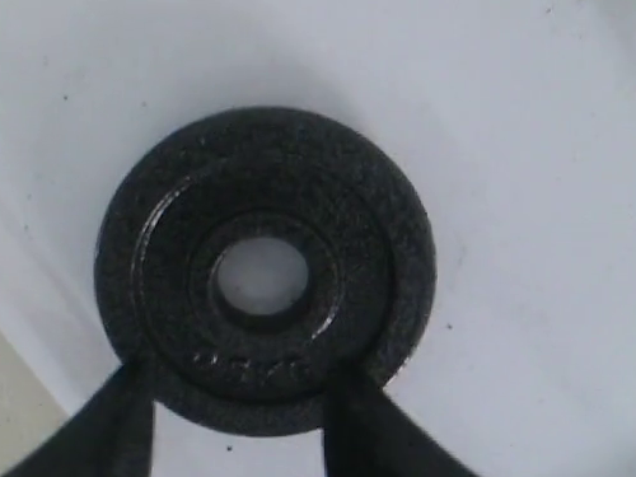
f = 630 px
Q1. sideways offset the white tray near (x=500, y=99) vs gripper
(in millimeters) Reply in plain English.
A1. The lateral offset of the white tray near (x=500, y=99) from the gripper fingertips is 70 millimeters to the right.

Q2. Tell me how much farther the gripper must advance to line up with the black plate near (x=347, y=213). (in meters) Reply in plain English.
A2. The approach-axis offset between the TCP and the black plate near (x=347, y=213) is 0.056 meters.

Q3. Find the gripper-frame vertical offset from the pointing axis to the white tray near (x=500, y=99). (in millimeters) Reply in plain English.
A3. The up/down move of the end effector in its own frame that lines it up with the white tray near (x=500, y=99) is 48 millimeters up.

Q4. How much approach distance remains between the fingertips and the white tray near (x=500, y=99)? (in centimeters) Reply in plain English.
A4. Along where the gripper points, the separation between its tips and the white tray near (x=500, y=99) is 6.9 centimeters.

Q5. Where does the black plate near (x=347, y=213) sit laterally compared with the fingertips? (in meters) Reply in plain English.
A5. The left/right displacement of the black plate near (x=347, y=213) relative to the tool tip is 0.029 meters to the right.

